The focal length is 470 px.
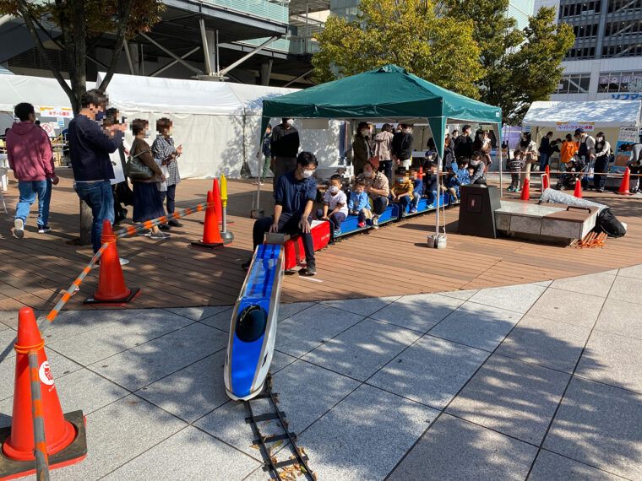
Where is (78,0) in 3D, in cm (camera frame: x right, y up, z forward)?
(-375, 371, 726)

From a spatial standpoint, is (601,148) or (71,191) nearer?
(71,191)

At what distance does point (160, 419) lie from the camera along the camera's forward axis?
3.30m

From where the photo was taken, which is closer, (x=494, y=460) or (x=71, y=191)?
(x=494, y=460)

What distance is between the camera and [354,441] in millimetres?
3098

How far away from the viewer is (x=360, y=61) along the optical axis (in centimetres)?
2034

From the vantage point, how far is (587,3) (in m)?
68.0

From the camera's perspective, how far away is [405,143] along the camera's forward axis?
1249 cm

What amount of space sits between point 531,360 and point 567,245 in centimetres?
514

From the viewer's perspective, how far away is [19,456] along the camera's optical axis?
9.28ft

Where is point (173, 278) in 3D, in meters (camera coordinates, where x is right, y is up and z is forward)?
(-1.99, -0.51, 6.34)

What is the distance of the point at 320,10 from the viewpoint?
3959 centimetres

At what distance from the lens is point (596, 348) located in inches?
176

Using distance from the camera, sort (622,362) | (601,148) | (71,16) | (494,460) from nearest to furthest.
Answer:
(494,460), (622,362), (71,16), (601,148)

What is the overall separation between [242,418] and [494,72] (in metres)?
28.9

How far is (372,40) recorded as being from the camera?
1973 centimetres

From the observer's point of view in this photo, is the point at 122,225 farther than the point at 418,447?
Yes

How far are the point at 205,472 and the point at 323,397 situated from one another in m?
1.08

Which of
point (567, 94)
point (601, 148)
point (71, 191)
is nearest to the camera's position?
point (71, 191)

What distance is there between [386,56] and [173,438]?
768 inches

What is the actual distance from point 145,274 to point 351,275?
9.33ft

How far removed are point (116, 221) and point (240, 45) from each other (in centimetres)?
2419

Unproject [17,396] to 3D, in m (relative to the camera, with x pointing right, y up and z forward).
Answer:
(-1.84, -0.95, 2.85)
